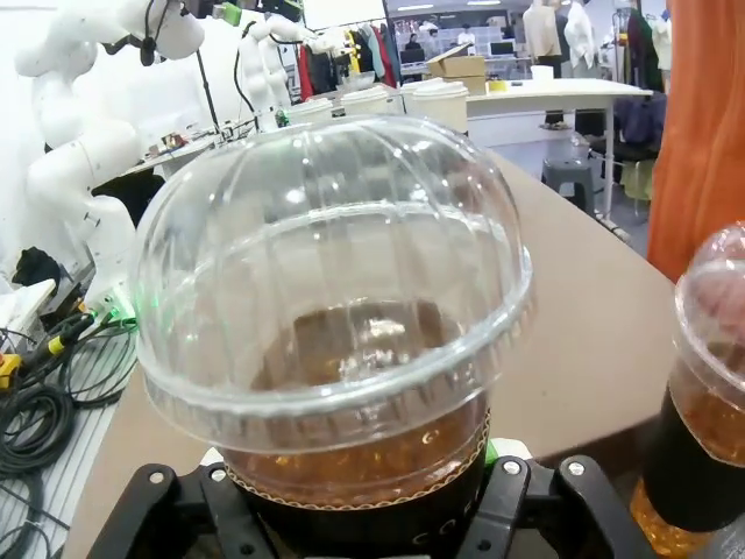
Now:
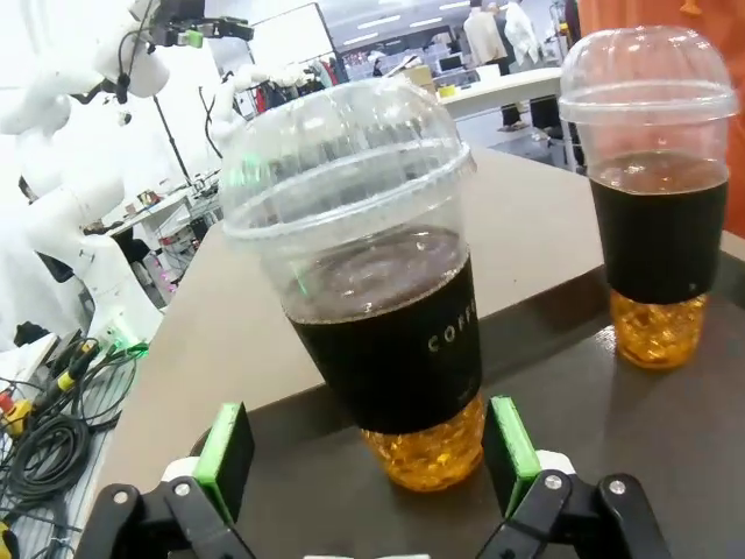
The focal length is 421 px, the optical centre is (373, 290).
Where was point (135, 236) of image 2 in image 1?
[155, 173]
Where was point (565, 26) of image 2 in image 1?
[625, 36]
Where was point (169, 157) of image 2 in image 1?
[200, 102]
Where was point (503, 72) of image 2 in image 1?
[556, 75]
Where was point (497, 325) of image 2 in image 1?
hidden
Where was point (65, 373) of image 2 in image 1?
[57, 336]
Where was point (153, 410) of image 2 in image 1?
[136, 447]
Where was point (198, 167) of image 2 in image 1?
[228, 115]
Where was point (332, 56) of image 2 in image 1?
[383, 22]
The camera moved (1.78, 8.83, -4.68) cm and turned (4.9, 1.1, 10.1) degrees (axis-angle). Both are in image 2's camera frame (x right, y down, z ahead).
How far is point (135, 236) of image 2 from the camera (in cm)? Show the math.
In image 1: (155, 173)
Lens distortion: too large to triangulate
Depth by eye ≈ 317.2 cm
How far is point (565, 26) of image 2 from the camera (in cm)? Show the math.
In image 1: (625, 36)
Lens distortion: too large to triangulate
Depth by eye ≈ 408.1 cm
